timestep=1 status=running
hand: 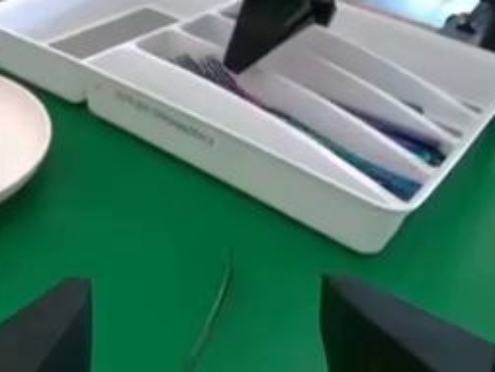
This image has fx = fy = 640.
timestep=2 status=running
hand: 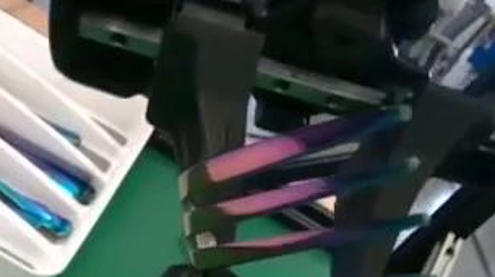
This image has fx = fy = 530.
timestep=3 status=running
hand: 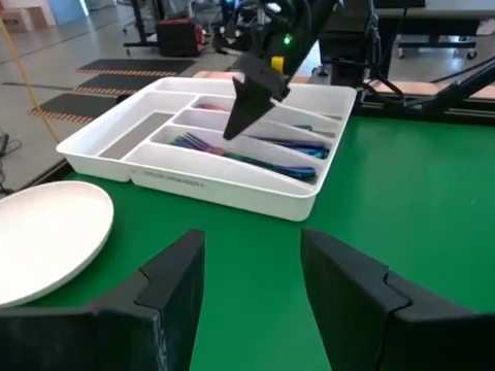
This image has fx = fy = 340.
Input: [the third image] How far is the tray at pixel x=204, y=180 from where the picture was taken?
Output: The camera is 38.8 cm from the tray at pixel x=204, y=180.
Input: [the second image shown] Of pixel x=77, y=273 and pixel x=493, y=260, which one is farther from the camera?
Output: Probably pixel x=493, y=260.
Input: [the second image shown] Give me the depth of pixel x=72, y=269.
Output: Looks like 38.4 cm.
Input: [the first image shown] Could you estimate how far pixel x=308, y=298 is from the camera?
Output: Depth: 37.0 cm.
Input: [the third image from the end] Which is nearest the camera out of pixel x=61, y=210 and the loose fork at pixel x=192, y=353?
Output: The loose fork at pixel x=192, y=353, I think.
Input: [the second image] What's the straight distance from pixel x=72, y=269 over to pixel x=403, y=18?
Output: Just about 29.9 cm.
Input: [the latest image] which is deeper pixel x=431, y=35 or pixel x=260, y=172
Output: The more distant is pixel x=431, y=35.
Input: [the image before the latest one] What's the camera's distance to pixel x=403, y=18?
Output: Looks like 19.7 cm.
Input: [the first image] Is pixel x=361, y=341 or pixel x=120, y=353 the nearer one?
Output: pixel x=361, y=341
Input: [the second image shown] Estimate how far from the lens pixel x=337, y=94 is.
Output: The camera is 19.6 cm from pixel x=337, y=94.
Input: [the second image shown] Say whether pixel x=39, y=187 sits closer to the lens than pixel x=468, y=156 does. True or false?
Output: false
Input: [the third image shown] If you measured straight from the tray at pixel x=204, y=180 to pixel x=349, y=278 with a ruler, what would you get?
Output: Around 32.2 cm, point to point.
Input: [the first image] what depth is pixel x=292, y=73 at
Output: About 56.0 cm from the camera.
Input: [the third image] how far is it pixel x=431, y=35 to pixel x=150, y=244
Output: Just about 96.5 cm.
